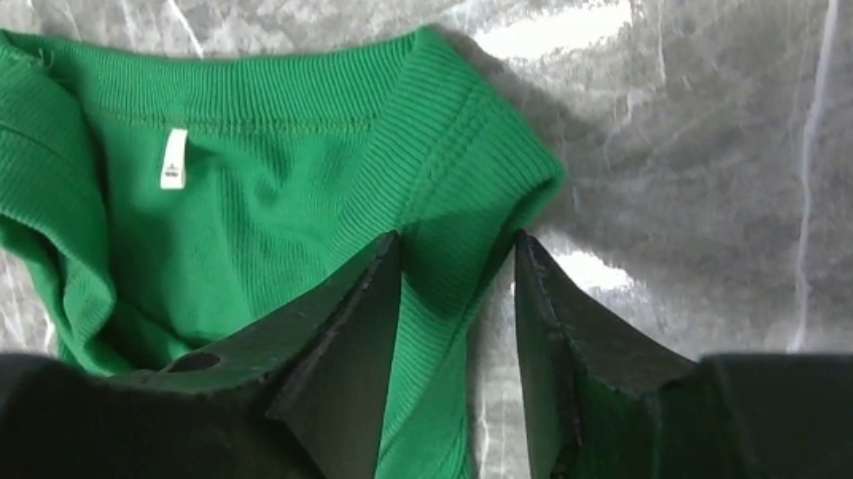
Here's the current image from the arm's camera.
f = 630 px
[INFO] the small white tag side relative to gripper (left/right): left
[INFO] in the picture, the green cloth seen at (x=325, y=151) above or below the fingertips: above
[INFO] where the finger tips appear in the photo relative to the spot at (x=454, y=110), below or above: below
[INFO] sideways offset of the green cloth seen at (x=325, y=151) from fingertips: left by 3.7 cm
